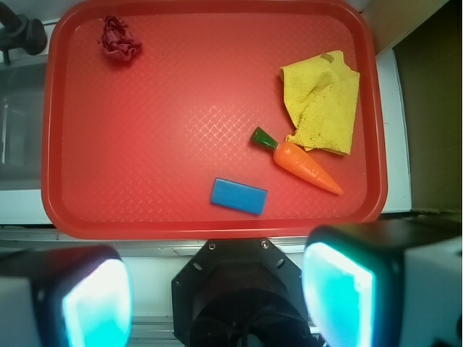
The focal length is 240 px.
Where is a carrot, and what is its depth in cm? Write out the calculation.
Pixel: (303, 165)
Edge pixels: (252, 134), (341, 188)
Apparent span = √((341 - 252)² + (188 - 134)²) = 104 px
Actual span ≈ 12.3 cm
Depth = focal length · actual span / apparent span = 240 · 12.3 / 104 = 28.4 cm
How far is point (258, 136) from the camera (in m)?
0.266
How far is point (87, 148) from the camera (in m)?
0.281
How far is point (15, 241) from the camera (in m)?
0.278
